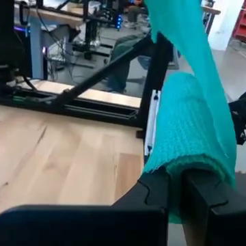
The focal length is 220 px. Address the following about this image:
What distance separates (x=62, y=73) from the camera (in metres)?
2.719

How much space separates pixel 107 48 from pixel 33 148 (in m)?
3.183

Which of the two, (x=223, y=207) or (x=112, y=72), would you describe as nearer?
(x=223, y=207)

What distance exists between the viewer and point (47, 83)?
68.5 centimetres

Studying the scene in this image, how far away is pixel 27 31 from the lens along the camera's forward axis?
6.701 feet

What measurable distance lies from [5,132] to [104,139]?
0.202 m

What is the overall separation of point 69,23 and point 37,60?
1.689ft

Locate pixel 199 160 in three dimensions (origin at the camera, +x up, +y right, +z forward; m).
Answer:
(-0.014, 0.029, 0.080)

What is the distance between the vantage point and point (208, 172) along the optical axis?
77 millimetres

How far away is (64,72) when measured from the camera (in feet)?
9.101

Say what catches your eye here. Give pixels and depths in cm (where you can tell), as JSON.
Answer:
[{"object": "partly wound roll", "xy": [185, 130], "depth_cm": 9.6}, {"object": "loose strip", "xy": [185, 41]}]

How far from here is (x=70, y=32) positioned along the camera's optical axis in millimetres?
2531

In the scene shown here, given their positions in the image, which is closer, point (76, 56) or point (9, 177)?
point (9, 177)

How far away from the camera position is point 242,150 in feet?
6.415

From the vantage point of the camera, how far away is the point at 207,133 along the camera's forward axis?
0.095 metres

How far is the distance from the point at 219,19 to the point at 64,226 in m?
5.084

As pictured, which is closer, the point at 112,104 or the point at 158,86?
the point at 158,86

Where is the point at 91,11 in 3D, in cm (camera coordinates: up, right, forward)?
(110.2, -29.9, 223.0)
